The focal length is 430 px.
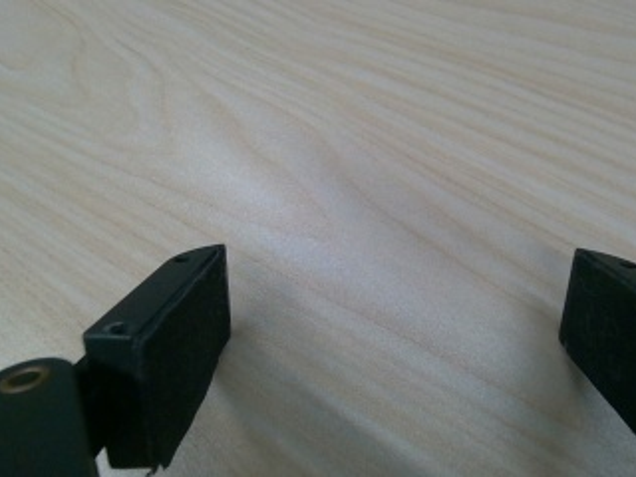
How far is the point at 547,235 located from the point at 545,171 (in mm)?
22

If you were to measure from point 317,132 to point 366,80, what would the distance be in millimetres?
28

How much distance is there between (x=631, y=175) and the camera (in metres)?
0.120

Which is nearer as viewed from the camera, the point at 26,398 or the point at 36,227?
the point at 26,398

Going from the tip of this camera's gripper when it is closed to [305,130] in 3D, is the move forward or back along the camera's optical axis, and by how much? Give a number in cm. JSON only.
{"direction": "forward", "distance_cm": 2.4}

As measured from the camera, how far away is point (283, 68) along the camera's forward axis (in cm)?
14.9

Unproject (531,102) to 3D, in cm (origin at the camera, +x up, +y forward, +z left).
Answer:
(4.5, 13.6, -7.0)

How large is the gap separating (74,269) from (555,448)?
0.402 ft

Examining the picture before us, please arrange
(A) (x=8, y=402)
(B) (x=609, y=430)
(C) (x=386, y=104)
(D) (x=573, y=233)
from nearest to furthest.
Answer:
1. (A) (x=8, y=402)
2. (B) (x=609, y=430)
3. (D) (x=573, y=233)
4. (C) (x=386, y=104)

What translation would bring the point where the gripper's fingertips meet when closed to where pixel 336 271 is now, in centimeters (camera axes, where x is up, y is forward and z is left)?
(-0.2, 0.0, 1.3)

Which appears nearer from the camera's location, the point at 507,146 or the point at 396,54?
the point at 507,146

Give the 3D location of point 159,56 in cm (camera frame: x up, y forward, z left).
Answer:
(6.4, 15.5, 5.5)

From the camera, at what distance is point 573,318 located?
0.275ft

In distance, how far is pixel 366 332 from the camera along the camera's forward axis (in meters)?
0.103

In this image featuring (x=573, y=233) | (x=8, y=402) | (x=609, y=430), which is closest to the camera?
(x=8, y=402)

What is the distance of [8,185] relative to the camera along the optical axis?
132 mm

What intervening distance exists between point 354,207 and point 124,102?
8.5 centimetres

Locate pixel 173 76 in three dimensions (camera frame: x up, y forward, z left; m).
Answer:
(0.055, 0.150, 0.048)

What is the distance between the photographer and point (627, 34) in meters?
0.149

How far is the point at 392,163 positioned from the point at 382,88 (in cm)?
3.2

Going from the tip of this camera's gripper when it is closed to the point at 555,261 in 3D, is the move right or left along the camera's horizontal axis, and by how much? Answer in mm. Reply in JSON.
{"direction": "right", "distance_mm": 44}

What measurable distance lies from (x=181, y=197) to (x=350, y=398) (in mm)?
72

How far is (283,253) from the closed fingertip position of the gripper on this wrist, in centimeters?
2.7

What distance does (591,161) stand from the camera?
0.403 feet

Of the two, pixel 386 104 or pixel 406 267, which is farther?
pixel 386 104

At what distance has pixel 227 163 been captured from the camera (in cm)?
13.1

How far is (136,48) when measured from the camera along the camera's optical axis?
15.8 centimetres
